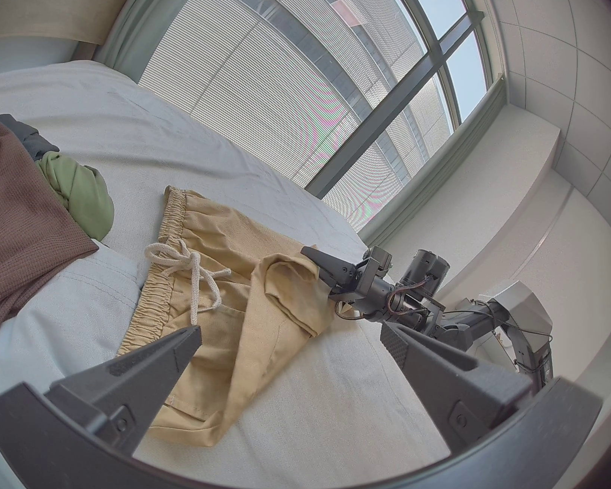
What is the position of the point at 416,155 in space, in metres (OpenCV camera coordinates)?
(1.024, -0.792, 1.541)

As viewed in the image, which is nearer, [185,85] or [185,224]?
[185,224]

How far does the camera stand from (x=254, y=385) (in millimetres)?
137

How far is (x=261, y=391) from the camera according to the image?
17.5 cm

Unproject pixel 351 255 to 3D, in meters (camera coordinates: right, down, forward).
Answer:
(0.206, 0.049, 0.865)

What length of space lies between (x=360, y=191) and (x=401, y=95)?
807mm

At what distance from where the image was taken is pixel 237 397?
0.122m

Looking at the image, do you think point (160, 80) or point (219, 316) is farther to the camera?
point (160, 80)

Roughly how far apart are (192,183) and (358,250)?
898 millimetres

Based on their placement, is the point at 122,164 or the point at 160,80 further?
the point at 160,80

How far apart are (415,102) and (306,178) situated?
1.104 metres

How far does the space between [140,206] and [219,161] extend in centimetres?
38.6

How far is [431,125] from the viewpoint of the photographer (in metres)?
1.404

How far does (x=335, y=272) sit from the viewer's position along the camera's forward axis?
25.6 cm

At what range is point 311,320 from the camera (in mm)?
253

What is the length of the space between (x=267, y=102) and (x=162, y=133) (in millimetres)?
756

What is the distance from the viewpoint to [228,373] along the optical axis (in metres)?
0.154

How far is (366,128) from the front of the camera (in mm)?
1205

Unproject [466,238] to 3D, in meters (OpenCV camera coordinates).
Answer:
(1.514, -0.033, 1.535)

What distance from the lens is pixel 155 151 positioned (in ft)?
1.012

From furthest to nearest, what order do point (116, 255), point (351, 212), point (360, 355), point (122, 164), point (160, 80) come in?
point (351, 212) → point (160, 80) → point (360, 355) → point (122, 164) → point (116, 255)

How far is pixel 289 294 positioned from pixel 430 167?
1909 millimetres

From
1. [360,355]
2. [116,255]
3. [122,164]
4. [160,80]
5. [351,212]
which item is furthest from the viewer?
[351,212]
